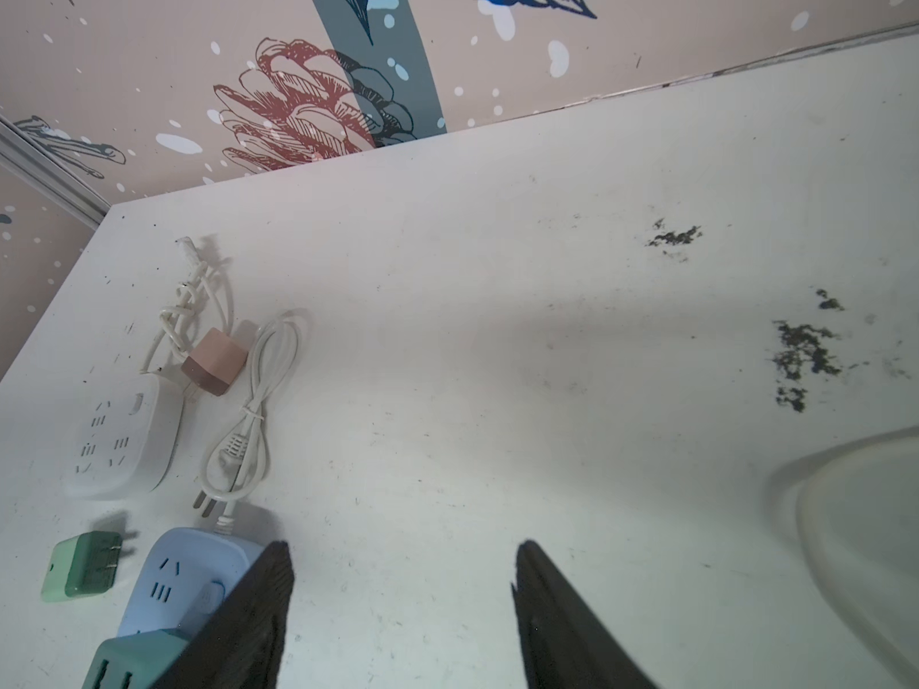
- Is a leftward sweep from the image centre the one that risks meeting the green plug at <80, 575>?
- Yes.
- To move the green plug at <80, 575> away from the middle of the image, do I slide it right or left?
- Left.
